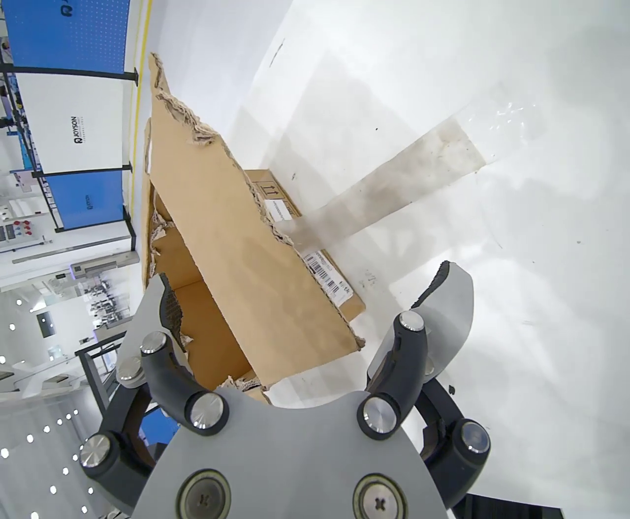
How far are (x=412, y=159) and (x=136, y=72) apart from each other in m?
3.26

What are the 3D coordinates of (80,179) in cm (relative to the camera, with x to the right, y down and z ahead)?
(-301.2, -98.6, 312.7)

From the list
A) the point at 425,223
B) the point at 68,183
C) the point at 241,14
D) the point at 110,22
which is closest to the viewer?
the point at 425,223

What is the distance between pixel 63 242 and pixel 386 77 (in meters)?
5.38

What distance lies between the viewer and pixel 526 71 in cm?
13.6

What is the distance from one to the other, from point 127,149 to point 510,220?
406.1 centimetres

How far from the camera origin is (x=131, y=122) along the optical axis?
9.142 ft

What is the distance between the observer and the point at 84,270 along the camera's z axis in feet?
13.84

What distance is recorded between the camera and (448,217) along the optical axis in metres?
0.20

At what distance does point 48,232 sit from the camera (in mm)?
3677

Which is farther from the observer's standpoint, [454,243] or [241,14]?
[241,14]

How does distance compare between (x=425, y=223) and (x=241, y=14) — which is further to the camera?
(x=241, y=14)

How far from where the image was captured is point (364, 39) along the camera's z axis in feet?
0.67

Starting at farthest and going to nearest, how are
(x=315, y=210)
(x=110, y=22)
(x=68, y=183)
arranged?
1. (x=68, y=183)
2. (x=110, y=22)
3. (x=315, y=210)

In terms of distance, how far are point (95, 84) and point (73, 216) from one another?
2.38 meters

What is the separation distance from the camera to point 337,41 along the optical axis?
222 millimetres

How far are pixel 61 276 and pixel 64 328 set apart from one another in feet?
3.72

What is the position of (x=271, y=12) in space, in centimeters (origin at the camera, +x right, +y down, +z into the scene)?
(-12.6, -110.0, 101.1)

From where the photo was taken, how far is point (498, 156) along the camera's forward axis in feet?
0.53

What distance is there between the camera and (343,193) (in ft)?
0.88

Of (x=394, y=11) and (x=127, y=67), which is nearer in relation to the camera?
(x=394, y=11)

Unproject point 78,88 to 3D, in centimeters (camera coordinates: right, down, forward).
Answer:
(-220.4, -163.4, 218.5)

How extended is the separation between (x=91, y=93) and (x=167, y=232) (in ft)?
10.56
